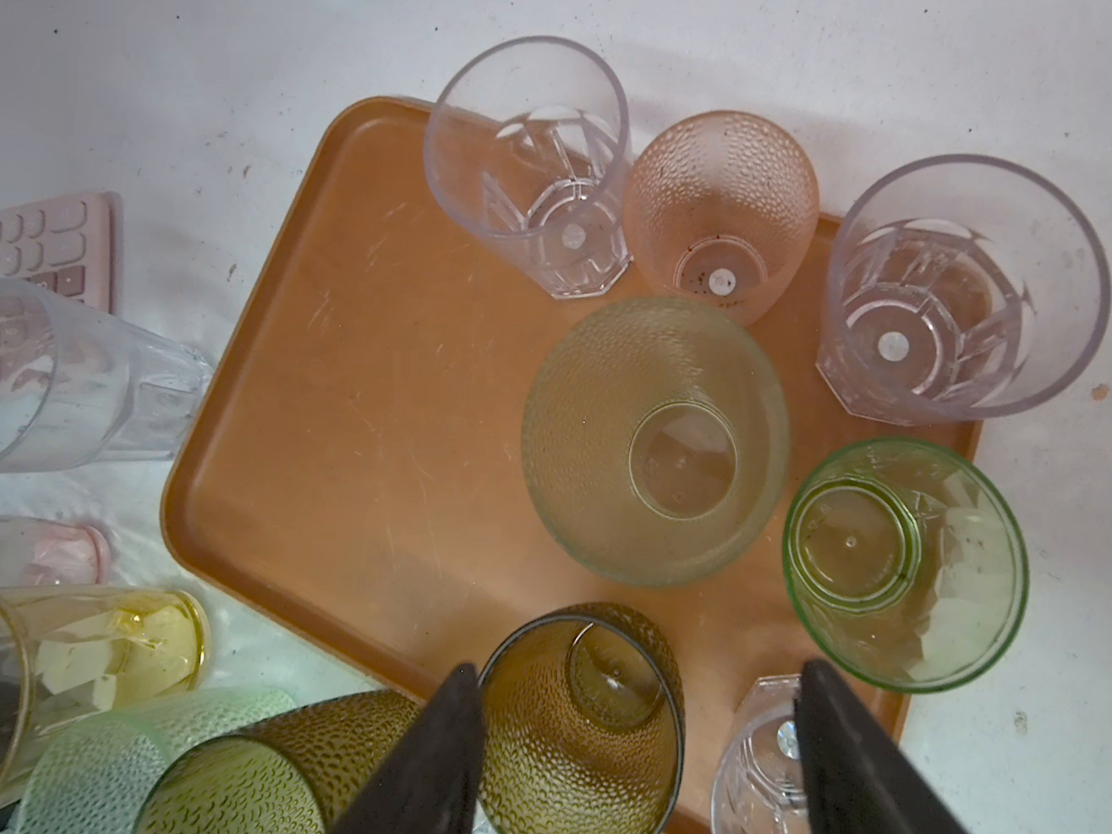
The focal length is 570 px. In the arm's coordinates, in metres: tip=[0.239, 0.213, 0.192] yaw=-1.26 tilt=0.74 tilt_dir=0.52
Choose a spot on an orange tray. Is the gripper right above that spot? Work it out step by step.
Orange tray: at (344, 503)
Going straight down, the gripper lands at: (694, 583)
Error right in the image ≈ -0.183 m
Error up in the image ≈ 0.036 m
Image right, in the arm's axes = (cos(yaw), sin(yaw)) = (cos(-1.26), sin(-1.26)) = (0.306, -0.952)
Image up, in the arm's axes = (-sin(yaw), cos(yaw)) = (0.952, 0.306)
Move = error right × image right + error up × image up = -0.183 × (0.306, -0.952) + 0.036 × (0.952, 0.306) = (-0.022, 0.185) m
Goal = tip + move = (0.239, 0.213) + (-0.022, 0.185) = (0.217, 0.398) m
Length of the move = √((-0.022)² + 0.185²) = 0.186 m
Lined up (within 0.02 m)? 0.186 ≥ 0.02, so no
